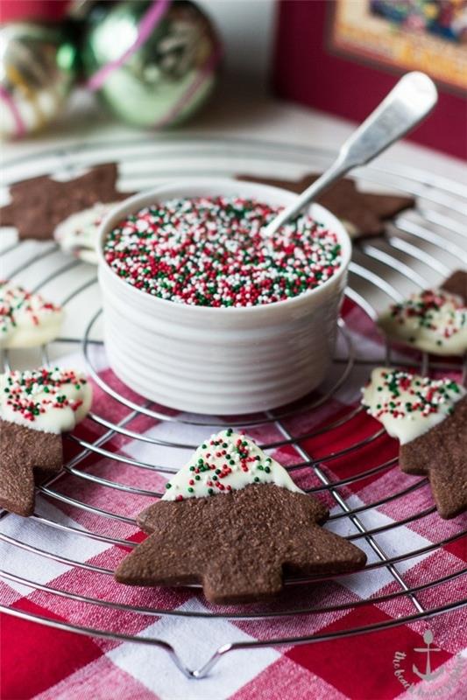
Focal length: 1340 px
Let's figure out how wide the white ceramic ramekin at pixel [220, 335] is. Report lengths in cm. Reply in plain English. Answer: The white ceramic ramekin at pixel [220, 335] is approximately 7.9 cm in width.
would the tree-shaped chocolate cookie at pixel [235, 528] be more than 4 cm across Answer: yes
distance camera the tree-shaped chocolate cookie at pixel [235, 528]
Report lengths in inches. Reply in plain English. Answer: In this image, the depth of the tree-shaped chocolate cookie at pixel [235, 528] is roughly 15.9 in.
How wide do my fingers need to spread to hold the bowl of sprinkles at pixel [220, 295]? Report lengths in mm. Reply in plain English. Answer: The real-world width of the bowl of sprinkles at pixel [220, 295] is close to 82 mm.
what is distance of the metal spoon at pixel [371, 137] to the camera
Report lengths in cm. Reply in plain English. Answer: The range from the camera to the metal spoon at pixel [371, 137] is 49.9 cm.
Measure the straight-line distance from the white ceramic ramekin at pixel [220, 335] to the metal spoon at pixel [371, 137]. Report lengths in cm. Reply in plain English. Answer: A straight line from the white ceramic ramekin at pixel [220, 335] to the metal spoon at pixel [371, 137] would be 11.4 cm long.
